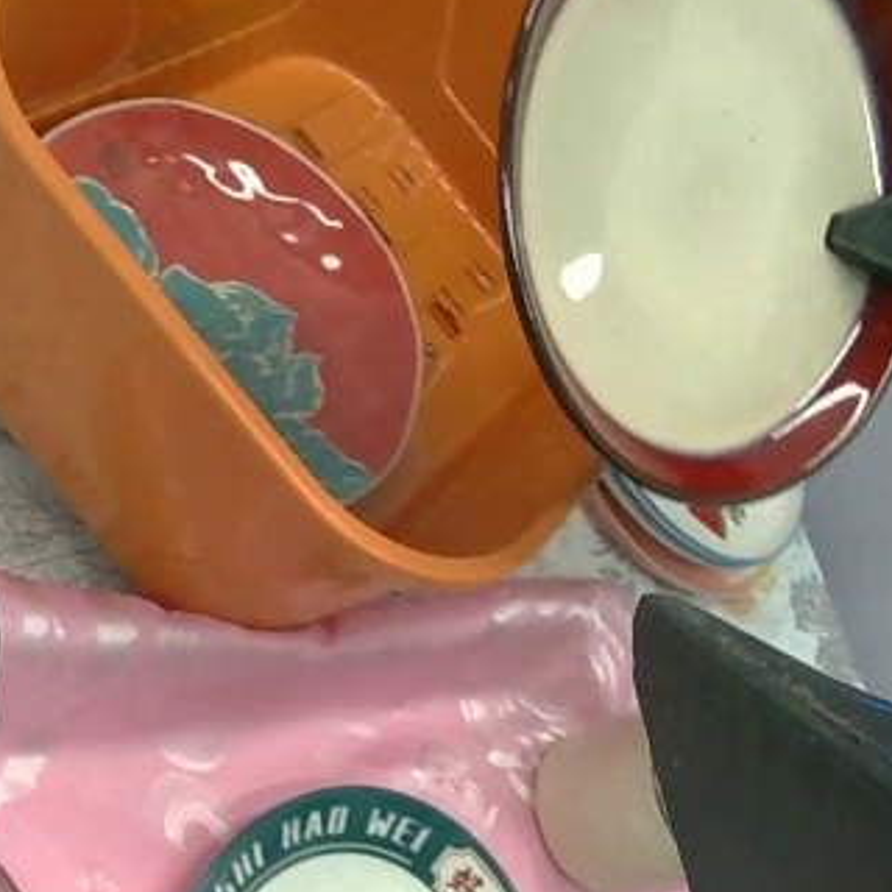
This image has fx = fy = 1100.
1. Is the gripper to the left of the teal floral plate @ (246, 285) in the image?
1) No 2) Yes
1
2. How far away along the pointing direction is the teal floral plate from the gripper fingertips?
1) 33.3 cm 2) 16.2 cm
1
